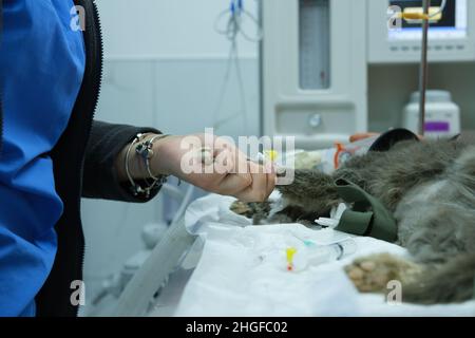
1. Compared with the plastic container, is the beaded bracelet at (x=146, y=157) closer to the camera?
Yes.
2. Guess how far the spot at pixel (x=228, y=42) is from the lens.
Roughly 1.96 meters.
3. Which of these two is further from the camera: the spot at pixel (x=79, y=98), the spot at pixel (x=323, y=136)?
The spot at pixel (x=323, y=136), by depth.
